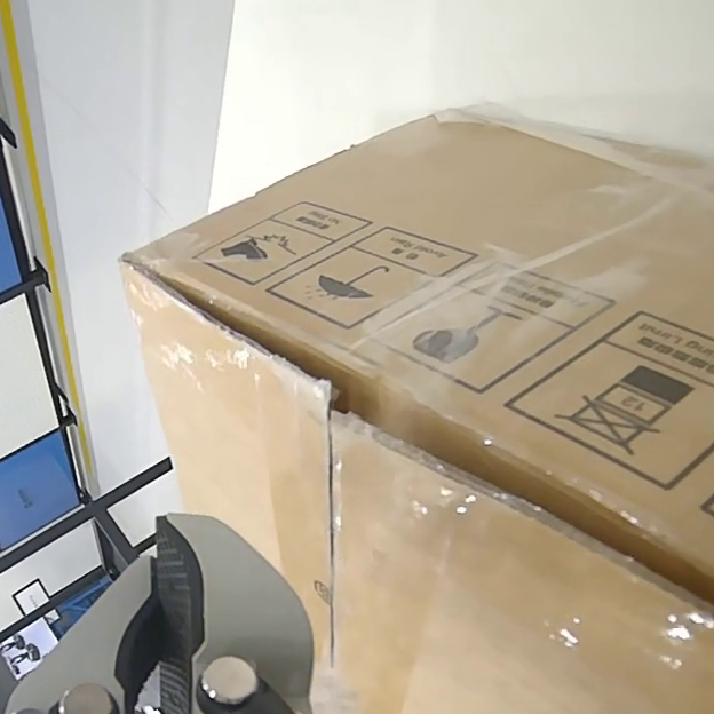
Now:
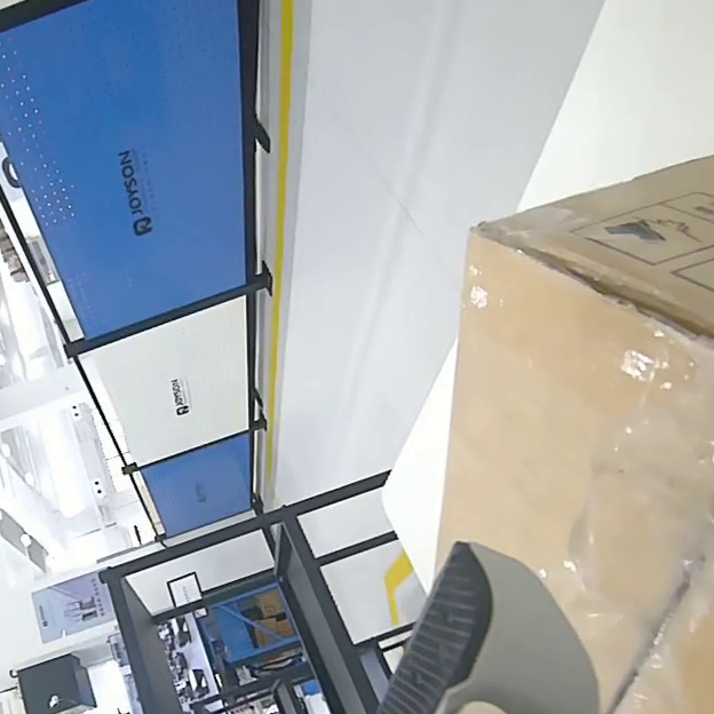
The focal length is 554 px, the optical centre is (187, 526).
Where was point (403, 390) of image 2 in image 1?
hidden
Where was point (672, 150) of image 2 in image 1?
[319, 143]
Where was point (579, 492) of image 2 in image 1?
[253, 488]
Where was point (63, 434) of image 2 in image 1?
out of view
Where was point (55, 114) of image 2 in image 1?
out of view
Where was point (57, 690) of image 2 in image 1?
out of view
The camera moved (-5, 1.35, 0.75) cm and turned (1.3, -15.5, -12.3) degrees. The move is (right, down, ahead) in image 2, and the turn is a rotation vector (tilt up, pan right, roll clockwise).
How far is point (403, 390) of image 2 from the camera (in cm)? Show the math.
Match in image 1: hidden, so can't triangulate
Depth by eye ~ 200.3 cm
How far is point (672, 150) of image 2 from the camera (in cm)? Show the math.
Match in image 1: (319, 143)
Lens distortion: too large to triangulate
Depth by eye ~ 23.9 cm
